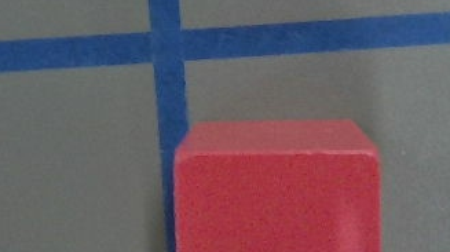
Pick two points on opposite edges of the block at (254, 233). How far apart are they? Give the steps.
Real size ≈ 4.9 cm
Edge pixels: (177, 235), (379, 231)
Size in pixels = √((379 − 177)² + (235 − 231)²) = 202 px
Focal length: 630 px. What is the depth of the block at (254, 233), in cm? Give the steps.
Distance from the camera = focal length × real size ÷ size in pixels = 630 × 4.9 ÷ 202 = 15.3 cm
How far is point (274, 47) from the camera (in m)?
0.201
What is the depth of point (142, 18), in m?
0.202
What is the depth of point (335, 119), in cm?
20.3
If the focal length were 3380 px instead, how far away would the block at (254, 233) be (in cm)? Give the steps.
Distance from the camera = focal length × real size ÷ size in pixels = 3380 × 4.9 ÷ 202 = 82.0 cm
